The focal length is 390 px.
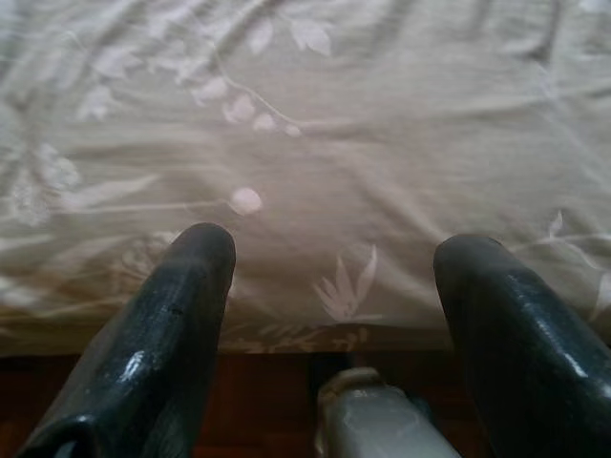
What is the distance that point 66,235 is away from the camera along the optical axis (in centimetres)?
26.8

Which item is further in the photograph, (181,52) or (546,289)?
(181,52)

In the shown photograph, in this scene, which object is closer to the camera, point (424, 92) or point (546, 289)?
point (546, 289)

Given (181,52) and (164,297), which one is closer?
(164,297)

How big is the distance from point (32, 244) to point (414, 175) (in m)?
0.274

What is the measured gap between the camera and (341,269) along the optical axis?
0.893ft

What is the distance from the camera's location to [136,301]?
0.214 feet

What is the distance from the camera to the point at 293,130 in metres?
0.284

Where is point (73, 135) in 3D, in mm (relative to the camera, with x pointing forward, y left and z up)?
(282, 171, 70)

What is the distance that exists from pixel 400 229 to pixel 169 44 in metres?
0.230

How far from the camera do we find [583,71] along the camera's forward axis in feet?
0.991

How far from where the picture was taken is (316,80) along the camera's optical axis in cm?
29.5

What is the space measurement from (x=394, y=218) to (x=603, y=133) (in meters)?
0.177

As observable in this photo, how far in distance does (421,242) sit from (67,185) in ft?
0.836

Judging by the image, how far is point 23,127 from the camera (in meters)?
0.284

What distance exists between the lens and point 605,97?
0.971ft

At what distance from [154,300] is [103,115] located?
0.273 meters

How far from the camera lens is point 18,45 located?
0.300 meters

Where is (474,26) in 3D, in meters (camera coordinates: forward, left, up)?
(0.309, -0.137, 0.165)

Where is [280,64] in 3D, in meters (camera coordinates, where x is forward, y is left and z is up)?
(0.299, 0.020, 0.129)

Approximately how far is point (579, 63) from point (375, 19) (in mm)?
166
